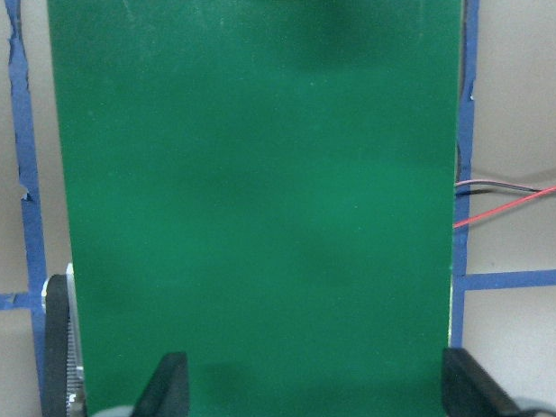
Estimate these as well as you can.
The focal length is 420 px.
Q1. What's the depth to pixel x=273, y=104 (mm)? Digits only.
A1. 153

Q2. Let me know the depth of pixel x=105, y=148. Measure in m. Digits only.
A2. 0.153

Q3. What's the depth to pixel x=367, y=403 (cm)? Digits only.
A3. 17.2

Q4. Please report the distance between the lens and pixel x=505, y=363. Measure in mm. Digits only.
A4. 254

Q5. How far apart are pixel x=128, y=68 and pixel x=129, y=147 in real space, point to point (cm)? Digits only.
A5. 2.8

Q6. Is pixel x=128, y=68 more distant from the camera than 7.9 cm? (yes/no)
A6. Yes.

